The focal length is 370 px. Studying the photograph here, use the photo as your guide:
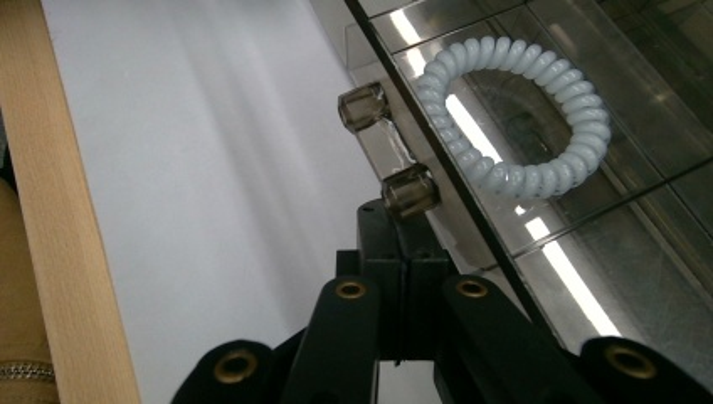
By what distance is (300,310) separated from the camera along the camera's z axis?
15.2 centimetres

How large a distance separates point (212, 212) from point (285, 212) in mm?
32

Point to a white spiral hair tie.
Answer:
[517, 118]

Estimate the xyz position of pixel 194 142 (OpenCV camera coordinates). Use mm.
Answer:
(-77, -29, 175)

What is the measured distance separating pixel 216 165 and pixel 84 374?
0.105 m

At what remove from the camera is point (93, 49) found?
0.189 meters

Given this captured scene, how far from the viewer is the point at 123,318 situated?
0.147 metres

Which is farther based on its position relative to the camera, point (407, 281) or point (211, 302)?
point (211, 302)

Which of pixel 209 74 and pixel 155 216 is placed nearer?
pixel 155 216

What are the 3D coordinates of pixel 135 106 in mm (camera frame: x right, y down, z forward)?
(-109, -48, 180)

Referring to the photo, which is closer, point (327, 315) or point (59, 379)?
point (327, 315)

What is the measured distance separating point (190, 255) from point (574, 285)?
168mm

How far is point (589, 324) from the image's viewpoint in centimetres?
15.4

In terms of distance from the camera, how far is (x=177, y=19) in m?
0.199

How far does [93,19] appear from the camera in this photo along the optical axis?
0.643 ft

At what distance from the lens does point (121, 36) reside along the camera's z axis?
193 millimetres

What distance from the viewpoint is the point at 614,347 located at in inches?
2.23

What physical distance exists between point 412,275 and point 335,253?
8.8 cm
